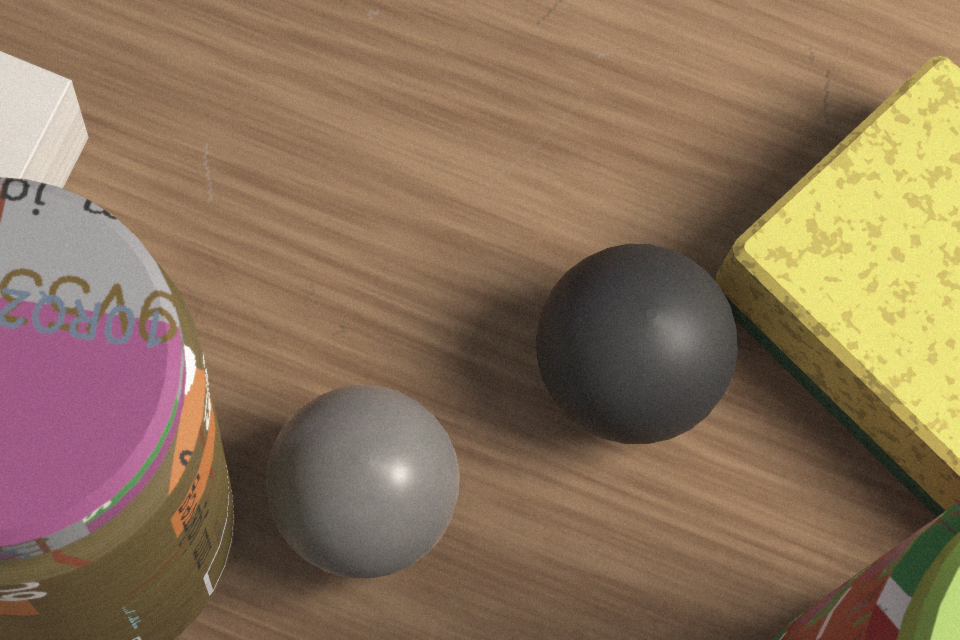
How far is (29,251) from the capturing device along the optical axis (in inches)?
12.34

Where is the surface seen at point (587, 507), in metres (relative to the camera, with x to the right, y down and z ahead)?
(0.023, 0.041, 0.444)

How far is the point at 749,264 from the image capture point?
0.432 metres

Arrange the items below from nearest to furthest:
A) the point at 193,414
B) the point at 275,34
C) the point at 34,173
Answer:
the point at 193,414 → the point at 34,173 → the point at 275,34

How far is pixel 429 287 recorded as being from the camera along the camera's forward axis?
457 millimetres

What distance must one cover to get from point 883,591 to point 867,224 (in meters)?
0.131

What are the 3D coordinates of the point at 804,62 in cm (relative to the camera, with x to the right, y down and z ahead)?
(7.7, -6.1, 48.0)

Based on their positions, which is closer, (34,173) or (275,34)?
(34,173)

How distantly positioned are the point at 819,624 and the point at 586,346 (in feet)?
0.260

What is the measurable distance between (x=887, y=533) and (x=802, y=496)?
2.0 centimetres

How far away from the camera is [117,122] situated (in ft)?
1.519

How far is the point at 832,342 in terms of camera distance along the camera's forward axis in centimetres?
42.8

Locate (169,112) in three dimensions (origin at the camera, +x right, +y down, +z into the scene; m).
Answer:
(-0.071, -0.047, 0.465)

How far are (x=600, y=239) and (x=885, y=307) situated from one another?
6.9 cm

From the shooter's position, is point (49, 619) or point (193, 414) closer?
point (193, 414)

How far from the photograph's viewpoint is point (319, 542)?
40.7 centimetres

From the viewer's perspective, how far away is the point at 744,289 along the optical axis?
442mm

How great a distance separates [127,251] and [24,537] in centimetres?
4.7

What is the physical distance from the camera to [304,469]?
405 millimetres

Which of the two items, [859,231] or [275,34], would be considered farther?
[275,34]

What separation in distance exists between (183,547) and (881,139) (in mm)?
179

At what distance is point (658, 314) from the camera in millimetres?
413

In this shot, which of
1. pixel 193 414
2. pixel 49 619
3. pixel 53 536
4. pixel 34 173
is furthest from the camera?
pixel 34 173
